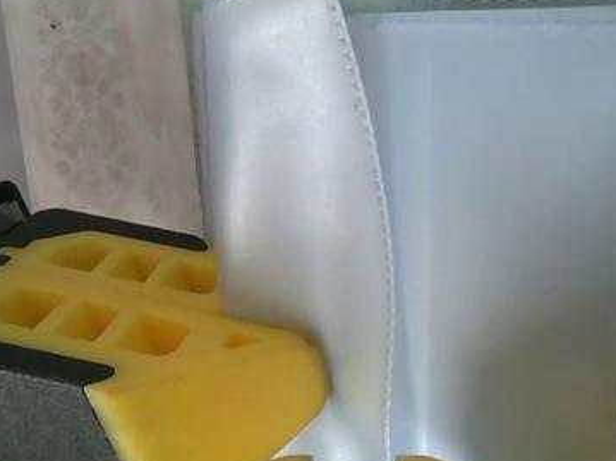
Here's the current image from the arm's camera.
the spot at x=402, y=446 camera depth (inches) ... 4.4
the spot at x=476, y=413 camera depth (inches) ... 3.7
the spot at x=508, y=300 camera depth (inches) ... 3.3
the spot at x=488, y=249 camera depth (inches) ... 3.4
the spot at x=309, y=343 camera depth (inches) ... 4.8
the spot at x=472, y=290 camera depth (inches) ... 3.5
